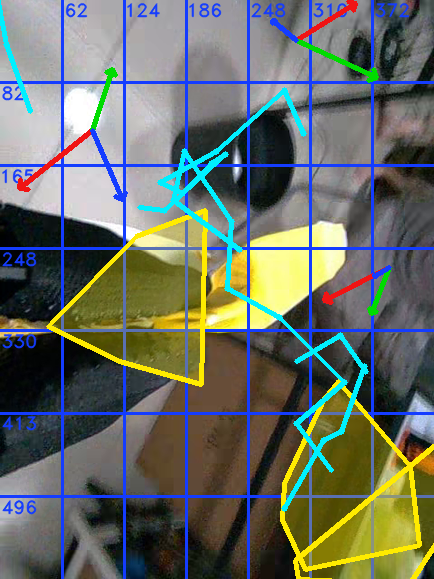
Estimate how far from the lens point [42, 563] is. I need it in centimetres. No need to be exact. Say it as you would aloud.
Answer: One hundred centimetres
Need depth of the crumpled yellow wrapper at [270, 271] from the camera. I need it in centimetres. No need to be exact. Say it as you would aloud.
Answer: Eleven centimetres
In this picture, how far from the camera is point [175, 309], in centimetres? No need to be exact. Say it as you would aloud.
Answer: Eight centimetres
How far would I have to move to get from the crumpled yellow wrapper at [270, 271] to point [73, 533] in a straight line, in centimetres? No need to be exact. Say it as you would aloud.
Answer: One hundred twenty-six centimetres
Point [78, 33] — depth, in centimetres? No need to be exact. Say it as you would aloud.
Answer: Seventy-six centimetres
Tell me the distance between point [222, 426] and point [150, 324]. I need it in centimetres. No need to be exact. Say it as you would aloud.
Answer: One hundred centimetres
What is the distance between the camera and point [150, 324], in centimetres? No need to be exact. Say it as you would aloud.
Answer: Eight centimetres
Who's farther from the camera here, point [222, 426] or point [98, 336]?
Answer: Point [222, 426]
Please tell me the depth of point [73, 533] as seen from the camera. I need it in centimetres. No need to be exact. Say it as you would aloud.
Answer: One hundred five centimetres
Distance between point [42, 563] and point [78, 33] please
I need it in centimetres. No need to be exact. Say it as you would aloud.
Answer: One hundred thirty-two centimetres
